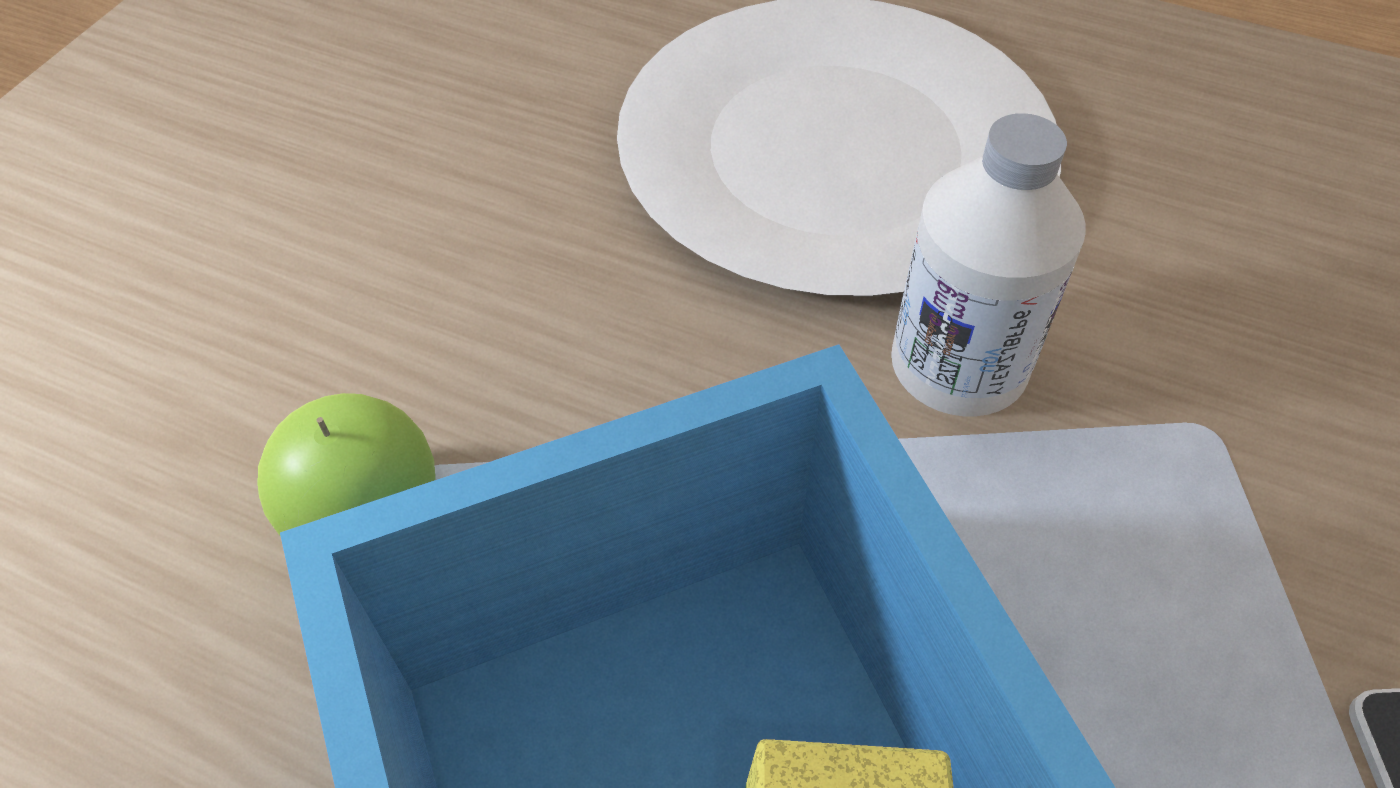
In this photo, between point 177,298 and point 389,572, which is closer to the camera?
point 389,572

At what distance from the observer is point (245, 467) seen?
0.513 m

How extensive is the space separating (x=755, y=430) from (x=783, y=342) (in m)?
0.165

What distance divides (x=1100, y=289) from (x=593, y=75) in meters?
0.323

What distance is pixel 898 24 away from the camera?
0.684 m

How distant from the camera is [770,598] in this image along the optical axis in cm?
46.9

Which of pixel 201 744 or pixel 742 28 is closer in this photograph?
pixel 201 744

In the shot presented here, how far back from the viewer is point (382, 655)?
39.2 centimetres

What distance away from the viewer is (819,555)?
0.460m

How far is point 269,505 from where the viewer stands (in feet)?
1.460

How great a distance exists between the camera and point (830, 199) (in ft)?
1.995

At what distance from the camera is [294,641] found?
46.2 cm

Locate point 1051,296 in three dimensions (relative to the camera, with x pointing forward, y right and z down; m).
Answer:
(0.467, 0.148, -0.041)

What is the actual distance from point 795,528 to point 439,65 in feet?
1.284

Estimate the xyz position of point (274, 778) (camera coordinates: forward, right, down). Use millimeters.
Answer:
(429, -165, 149)

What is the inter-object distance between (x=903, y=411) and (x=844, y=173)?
0.527ft

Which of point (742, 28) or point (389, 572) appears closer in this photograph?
point (389, 572)
